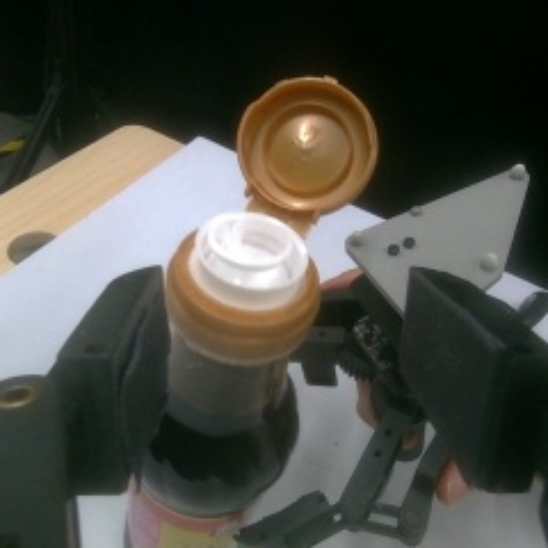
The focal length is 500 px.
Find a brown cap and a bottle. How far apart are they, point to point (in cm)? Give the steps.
Brown cap: pixel (307, 131), depth ~ 14.1 cm
Bottle: pixel (243, 272), depth ~ 12.0 cm
Difference across the image ~ 4.4 cm
Depth difference = 14.1 - 12.0 = 2.1 cm
Total distance = sqrt(difference across the image**2 + depth difference**2) = sqrt(4.4**2 + 2.1**2) = 4.9 cm
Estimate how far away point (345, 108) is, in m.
0.139
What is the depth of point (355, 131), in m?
0.138
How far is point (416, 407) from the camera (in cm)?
21.0
